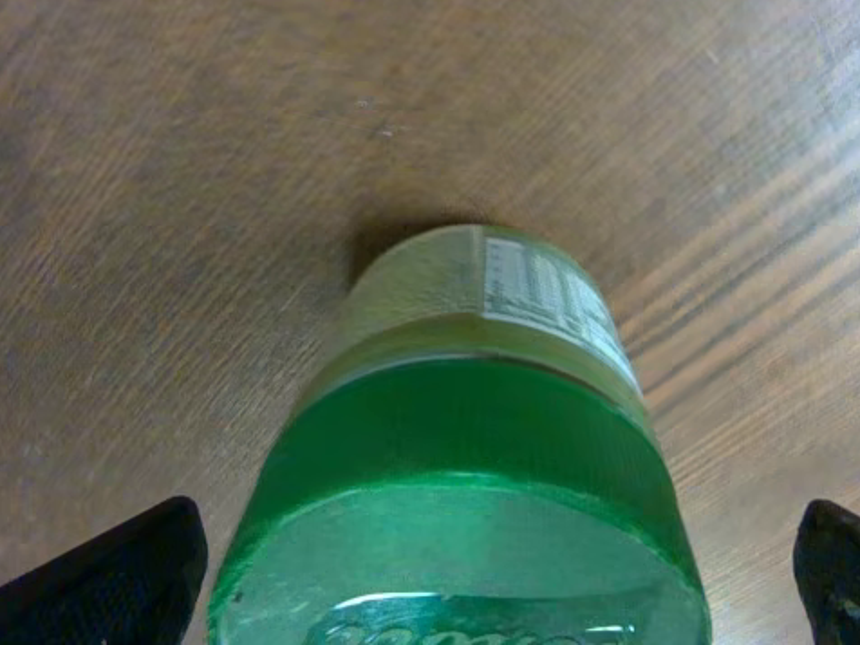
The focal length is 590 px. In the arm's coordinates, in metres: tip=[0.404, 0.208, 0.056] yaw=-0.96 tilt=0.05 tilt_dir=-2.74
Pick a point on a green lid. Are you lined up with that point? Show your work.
Green lid: pixel (459, 521)
Where the gripper would land: (497, 341)
Error right in the picture ≈ -0.004 m
Error up in the picture ≈ 0.021 m (measured parallel to the ground, though from here the point appears below the landing spot)
Picture right, in the arm's axes = (cos(yaw), sin(yaw)) = (cos(-0.96), sin(-0.96)) = (0.574, -0.819)
Picture up, in the arm's axes = (-sin(yaw), cos(yaw)) = (0.819, 0.574)
Move = error right · picture right + error up · picture up = -0.004 · (0.574, -0.819) + 0.021 · (0.819, 0.574) = (0.015, 0.015) m
Target = tip + move = (0.404, 0.208) + (0.015, 0.015) = (0.419, 0.223) m
Length of the move = √(0.015² + 0.015²) = 0.021 m
Lined up (within 0.02 m)? 0.021 ≥ 0.02, so no
